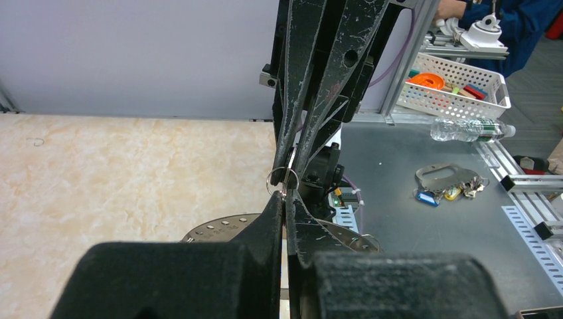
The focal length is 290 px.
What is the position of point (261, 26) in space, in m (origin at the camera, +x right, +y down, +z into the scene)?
(-0.056, -0.301, 0.649)

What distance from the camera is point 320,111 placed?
158 mm

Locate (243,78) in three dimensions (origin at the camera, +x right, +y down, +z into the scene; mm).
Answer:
(-110, -207, 736)

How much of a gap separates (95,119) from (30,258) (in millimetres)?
364

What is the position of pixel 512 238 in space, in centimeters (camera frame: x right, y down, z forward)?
(45.6, 15.9, 56.9)

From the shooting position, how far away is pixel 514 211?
2.030 ft

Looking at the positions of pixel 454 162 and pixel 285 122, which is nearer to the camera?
pixel 285 122

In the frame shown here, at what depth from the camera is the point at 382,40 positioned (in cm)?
18.4

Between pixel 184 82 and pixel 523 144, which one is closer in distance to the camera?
pixel 184 82

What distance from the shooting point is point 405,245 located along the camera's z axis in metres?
0.539

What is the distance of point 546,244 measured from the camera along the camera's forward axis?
0.565 meters

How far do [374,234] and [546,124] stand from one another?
2614 millimetres

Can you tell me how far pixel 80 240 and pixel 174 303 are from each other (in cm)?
58.8

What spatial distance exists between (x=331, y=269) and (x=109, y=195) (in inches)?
25.11

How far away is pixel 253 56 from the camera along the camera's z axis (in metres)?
0.697

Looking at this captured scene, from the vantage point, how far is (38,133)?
66.2 centimetres

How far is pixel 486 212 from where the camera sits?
2.000 feet

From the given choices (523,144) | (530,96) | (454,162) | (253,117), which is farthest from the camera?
(530,96)

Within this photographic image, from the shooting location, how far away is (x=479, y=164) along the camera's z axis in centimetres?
71.2

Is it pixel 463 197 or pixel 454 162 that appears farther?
pixel 454 162

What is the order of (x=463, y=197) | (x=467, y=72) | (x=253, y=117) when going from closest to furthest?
(x=463, y=197)
(x=253, y=117)
(x=467, y=72)

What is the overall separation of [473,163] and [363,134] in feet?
0.911

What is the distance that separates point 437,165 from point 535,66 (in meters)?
3.409
